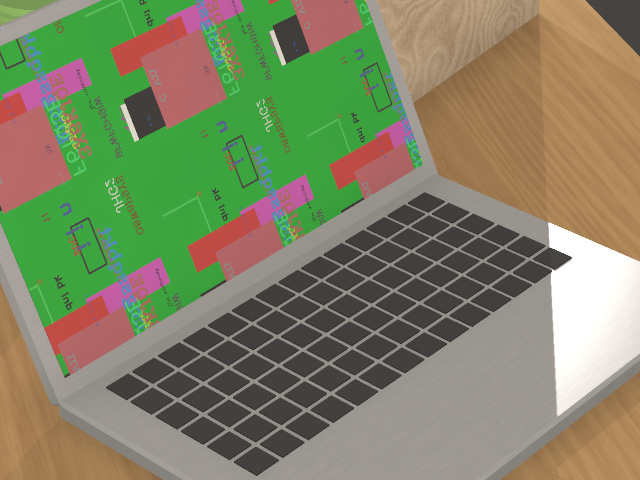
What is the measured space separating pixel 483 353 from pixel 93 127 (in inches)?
9.57

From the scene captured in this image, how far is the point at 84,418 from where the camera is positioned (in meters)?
1.037

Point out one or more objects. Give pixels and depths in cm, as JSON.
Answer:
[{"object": "laptop", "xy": [280, 253], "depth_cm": 115.2}]

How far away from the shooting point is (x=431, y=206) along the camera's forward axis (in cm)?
120.3

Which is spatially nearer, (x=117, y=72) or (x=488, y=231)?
(x=117, y=72)

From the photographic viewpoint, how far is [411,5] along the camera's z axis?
1.299 meters

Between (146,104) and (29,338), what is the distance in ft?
0.486

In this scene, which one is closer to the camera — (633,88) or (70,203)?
(70,203)

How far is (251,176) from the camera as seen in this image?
1.140 meters

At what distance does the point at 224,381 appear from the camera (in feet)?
3.471

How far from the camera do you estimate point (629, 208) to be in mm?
1222

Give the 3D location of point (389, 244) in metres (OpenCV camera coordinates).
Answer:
(0.041, 0.003, 1.168)

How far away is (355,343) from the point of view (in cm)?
108.6

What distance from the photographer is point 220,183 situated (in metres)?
1.125

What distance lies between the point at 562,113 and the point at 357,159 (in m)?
0.193

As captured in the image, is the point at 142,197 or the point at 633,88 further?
the point at 633,88

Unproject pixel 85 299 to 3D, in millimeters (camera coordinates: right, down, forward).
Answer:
(-125, 32, 1061)

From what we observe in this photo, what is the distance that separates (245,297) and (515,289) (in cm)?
15.3
